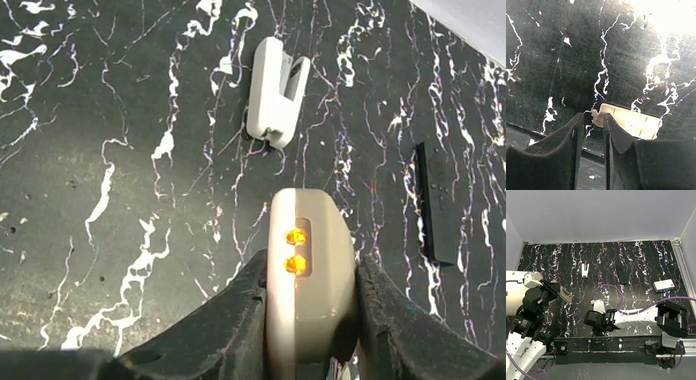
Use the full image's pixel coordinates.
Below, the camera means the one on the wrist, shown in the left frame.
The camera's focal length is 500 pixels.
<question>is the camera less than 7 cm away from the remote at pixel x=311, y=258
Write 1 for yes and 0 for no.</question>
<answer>0</answer>
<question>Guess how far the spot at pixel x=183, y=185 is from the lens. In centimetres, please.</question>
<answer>41.4 cm</answer>
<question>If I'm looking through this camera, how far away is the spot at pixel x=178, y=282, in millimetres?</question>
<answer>386 mm</answer>
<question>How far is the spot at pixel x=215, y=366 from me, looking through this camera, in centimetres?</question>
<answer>7.0 cm</answer>
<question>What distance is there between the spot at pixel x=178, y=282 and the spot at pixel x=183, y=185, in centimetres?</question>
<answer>7.9 cm</answer>
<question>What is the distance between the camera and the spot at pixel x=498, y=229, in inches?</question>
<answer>24.7 in</answer>
